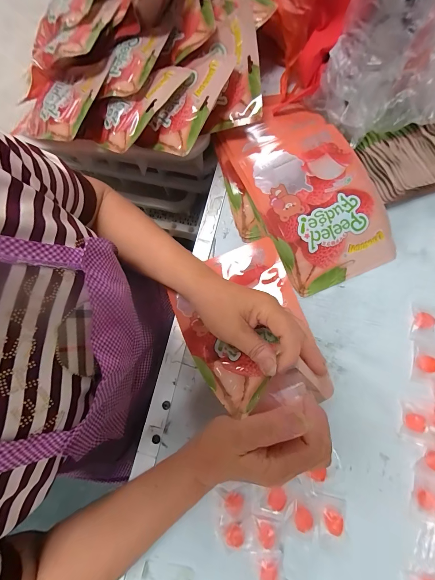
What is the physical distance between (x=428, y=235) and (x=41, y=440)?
513 mm

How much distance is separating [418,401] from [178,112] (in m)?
0.49

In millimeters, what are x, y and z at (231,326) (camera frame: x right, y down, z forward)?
(13, 34, 249)

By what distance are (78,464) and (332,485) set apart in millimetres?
311

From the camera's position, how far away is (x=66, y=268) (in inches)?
8.52

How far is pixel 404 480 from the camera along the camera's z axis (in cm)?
30.7

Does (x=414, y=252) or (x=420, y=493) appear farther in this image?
(x=414, y=252)

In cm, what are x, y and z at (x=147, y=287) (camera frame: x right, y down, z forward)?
(-9.9, -0.4, 38.0)

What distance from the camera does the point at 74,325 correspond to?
0.23 meters

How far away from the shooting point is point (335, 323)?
357 millimetres

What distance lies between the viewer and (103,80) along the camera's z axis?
394mm

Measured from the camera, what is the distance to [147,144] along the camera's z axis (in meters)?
0.39

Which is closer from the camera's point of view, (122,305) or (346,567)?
(122,305)

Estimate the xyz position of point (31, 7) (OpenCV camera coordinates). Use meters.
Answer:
(-0.369, -0.563, 0.530)

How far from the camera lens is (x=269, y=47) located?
1.536 ft

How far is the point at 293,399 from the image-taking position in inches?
8.61

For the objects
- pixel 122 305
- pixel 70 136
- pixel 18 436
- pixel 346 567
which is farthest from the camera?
pixel 70 136

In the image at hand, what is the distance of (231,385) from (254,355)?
0.04 m

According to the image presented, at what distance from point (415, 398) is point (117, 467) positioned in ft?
1.29

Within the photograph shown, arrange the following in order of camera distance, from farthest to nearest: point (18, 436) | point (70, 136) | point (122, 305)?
point (70, 136) → point (122, 305) → point (18, 436)

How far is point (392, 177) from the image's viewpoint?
36.7cm

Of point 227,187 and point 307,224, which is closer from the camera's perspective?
point 307,224

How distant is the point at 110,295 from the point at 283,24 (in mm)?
492
